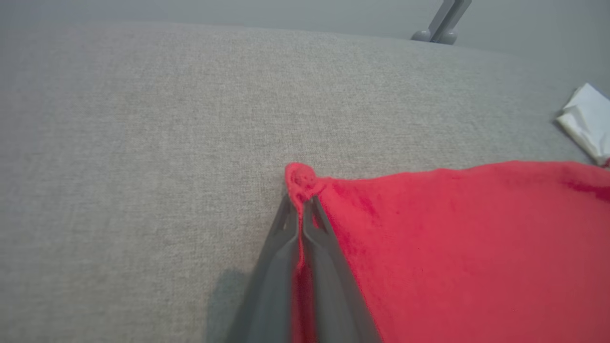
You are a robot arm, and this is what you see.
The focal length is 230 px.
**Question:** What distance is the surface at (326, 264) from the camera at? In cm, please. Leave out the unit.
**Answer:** 7.0

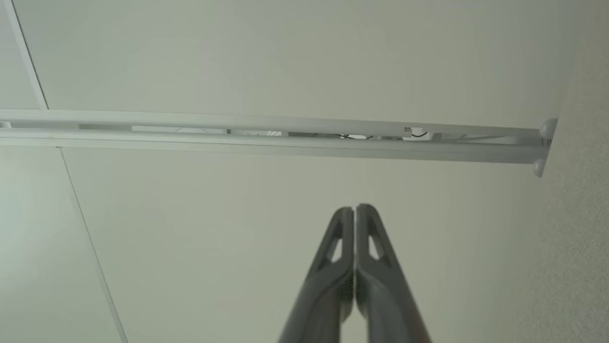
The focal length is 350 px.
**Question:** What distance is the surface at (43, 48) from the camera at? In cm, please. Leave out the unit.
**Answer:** 73.8

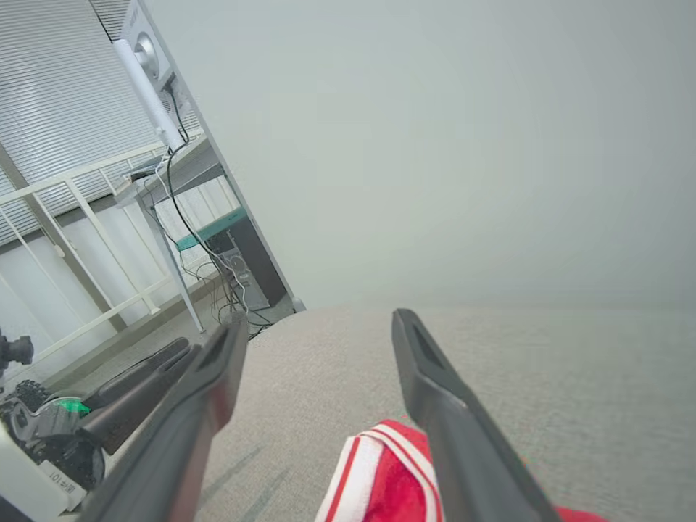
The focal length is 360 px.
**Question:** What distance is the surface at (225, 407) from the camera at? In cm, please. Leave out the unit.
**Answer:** 7.7

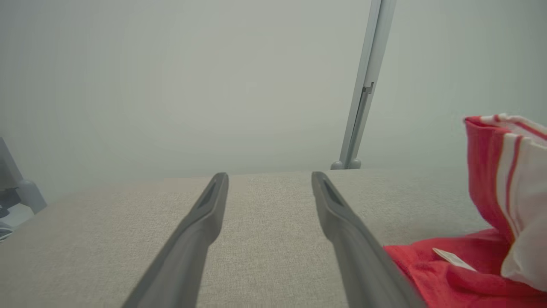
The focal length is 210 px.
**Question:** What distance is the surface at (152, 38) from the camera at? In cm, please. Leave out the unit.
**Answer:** 47.3

